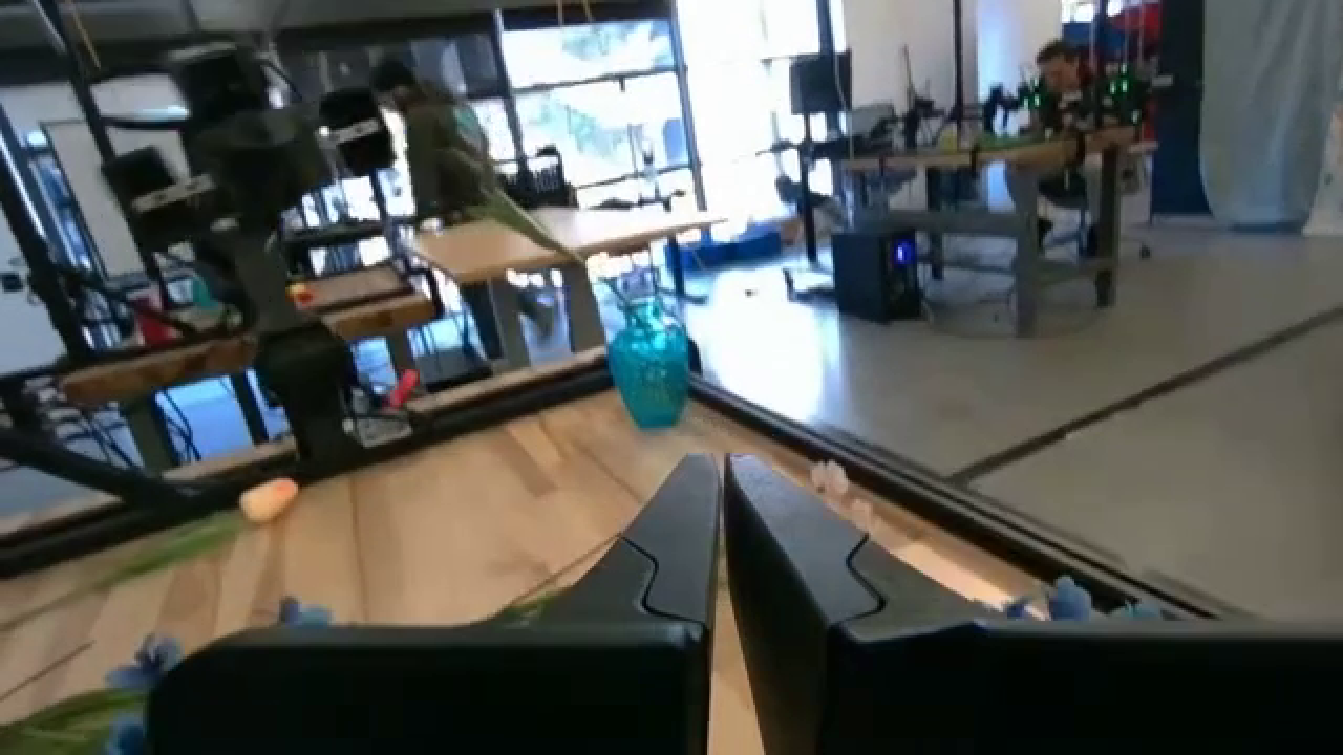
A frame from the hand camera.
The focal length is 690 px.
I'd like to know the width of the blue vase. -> About 7.5 centimetres.
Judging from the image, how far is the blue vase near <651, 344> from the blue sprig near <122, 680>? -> About 44.1 centimetres.
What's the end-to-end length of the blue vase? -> About 12.6 centimetres.
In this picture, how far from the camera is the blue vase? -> About 64.9 centimetres.
